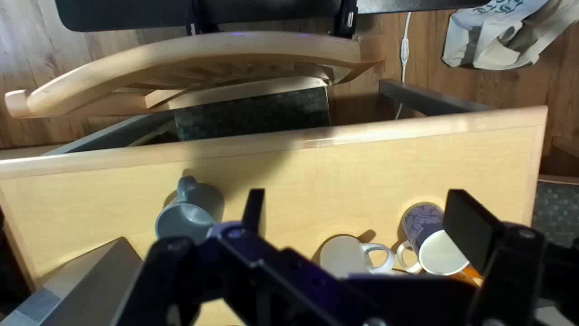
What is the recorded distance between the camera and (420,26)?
126.8cm

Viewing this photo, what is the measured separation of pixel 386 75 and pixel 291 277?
52.97 inches

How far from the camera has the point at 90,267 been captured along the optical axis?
0.490 metres

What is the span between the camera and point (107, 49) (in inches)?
50.61

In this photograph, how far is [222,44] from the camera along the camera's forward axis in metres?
0.389

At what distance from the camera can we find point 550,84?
134.1 centimetres

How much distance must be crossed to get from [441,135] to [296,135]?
0.231 meters

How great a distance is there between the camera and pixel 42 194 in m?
0.557

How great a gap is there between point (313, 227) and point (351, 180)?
0.106 m

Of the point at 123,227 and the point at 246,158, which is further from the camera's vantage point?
the point at 123,227

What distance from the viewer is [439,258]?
1.663 feet

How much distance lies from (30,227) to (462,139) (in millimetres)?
741

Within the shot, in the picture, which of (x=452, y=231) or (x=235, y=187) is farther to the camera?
(x=235, y=187)

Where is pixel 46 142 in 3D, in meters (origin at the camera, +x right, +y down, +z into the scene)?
(-1.019, -0.088, 1.379)

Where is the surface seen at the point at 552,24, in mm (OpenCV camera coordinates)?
(906, -487, 1159)

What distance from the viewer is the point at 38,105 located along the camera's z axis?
1.374ft

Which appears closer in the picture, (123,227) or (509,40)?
(123,227)

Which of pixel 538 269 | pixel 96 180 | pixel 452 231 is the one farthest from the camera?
pixel 96 180

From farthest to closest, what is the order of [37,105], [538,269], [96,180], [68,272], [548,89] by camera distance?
[548,89]
[96,180]
[68,272]
[37,105]
[538,269]

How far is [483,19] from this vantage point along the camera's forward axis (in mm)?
1184

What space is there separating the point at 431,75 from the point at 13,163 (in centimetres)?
132.8

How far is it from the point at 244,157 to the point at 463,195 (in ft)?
1.381

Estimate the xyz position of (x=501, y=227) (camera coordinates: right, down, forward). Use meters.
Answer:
(0.079, 0.024, 0.126)
